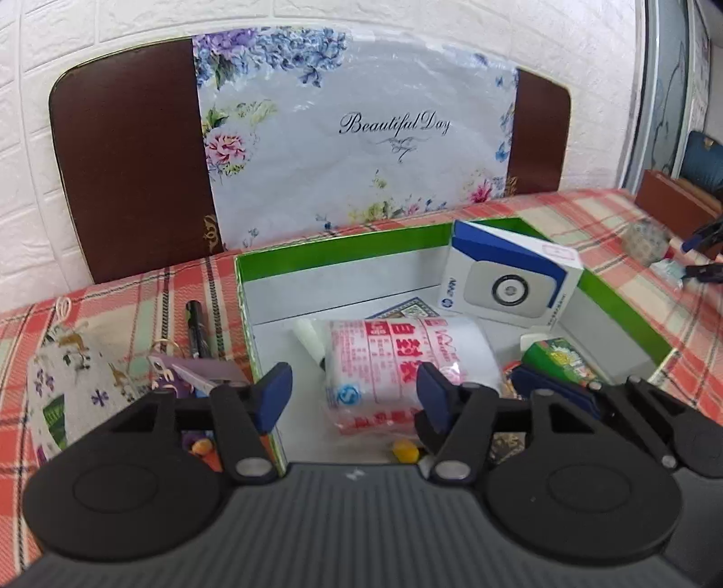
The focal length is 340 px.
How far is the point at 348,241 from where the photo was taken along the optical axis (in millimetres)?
257

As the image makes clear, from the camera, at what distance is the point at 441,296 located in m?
0.291

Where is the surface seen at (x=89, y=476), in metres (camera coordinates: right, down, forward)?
(-0.053, 0.038, 0.045)

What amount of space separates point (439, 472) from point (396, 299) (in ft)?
0.806

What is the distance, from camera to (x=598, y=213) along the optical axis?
1.755 ft

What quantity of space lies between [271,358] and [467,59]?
461mm

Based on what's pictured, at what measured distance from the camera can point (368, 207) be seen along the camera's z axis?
0.443 metres

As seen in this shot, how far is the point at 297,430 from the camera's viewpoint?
0.199m

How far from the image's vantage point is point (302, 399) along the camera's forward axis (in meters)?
0.219

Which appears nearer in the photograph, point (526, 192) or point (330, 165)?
point (330, 165)

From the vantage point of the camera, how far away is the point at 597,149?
26.76 inches

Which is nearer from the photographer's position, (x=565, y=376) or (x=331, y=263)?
(x=565, y=376)

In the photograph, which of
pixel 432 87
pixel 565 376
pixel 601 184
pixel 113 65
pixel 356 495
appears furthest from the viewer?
pixel 601 184

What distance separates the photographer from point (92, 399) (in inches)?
6.03

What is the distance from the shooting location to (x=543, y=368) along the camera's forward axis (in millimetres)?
204

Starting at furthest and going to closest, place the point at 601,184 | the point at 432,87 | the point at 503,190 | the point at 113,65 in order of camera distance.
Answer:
the point at 601,184 > the point at 503,190 > the point at 432,87 > the point at 113,65

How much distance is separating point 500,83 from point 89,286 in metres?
0.645

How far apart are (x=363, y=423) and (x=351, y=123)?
0.330 meters

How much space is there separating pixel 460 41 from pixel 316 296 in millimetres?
427

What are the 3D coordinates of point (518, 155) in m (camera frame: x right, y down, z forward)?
(0.299, -0.244, 0.520)

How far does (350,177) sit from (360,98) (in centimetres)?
10.0

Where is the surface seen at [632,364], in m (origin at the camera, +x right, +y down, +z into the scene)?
(0.234, 0.061, 0.204)

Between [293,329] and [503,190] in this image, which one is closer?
[293,329]
